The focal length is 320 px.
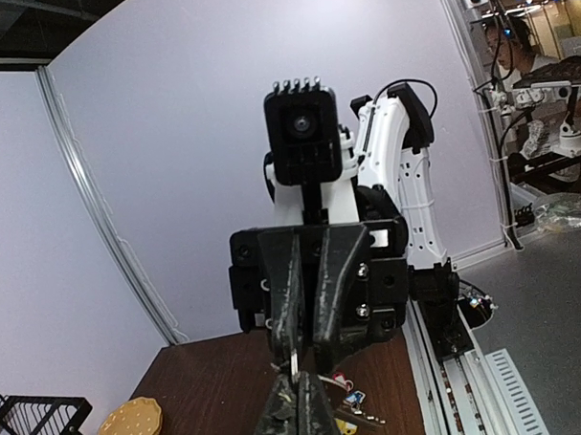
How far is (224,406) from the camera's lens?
0.572m

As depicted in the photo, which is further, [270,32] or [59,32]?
[59,32]

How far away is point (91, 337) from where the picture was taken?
2.195 feet

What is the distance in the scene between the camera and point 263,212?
764 millimetres

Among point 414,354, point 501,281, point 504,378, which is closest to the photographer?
point 504,378

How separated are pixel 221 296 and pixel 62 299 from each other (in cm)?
43.1

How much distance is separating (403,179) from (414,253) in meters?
0.122

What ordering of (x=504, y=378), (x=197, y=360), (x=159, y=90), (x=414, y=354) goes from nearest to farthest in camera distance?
(x=504, y=378), (x=414, y=354), (x=159, y=90), (x=197, y=360)

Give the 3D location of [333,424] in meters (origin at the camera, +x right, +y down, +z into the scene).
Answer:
(0.010, 0.047, 0.063)

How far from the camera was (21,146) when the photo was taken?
2.029 feet

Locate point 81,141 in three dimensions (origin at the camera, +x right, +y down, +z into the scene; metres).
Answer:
(-0.595, -0.217, 0.772)

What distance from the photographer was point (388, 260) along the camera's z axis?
16.8cm

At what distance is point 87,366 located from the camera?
619 mm

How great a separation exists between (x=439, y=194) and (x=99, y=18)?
3.178 meters

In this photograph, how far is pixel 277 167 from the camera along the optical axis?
16.1 cm

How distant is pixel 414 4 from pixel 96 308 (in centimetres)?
105.7

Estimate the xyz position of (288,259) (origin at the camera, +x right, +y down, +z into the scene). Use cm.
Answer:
(-0.1, 1.8, 14.1)

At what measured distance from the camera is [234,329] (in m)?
0.900

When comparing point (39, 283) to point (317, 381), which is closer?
point (317, 381)

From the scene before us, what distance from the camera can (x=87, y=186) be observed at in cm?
79.5

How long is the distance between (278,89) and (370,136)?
25.4 centimetres

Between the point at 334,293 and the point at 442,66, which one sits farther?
the point at 442,66

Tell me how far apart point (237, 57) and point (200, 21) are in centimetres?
13.4
